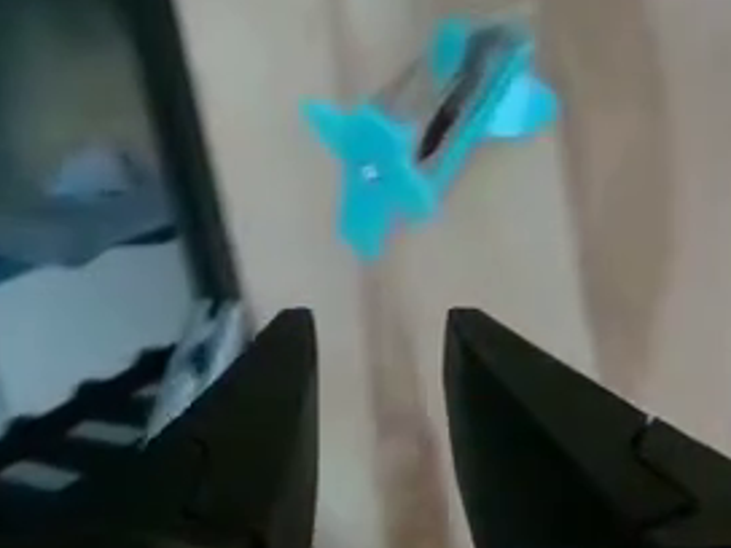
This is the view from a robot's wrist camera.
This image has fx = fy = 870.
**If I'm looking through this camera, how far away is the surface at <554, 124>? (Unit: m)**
0.191 m

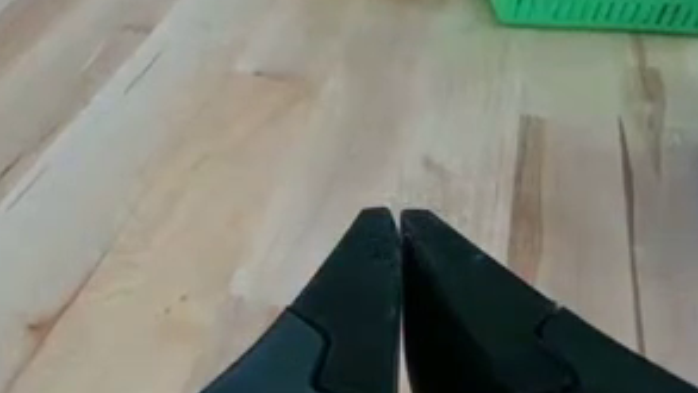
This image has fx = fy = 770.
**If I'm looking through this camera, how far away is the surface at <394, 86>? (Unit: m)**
0.352 m

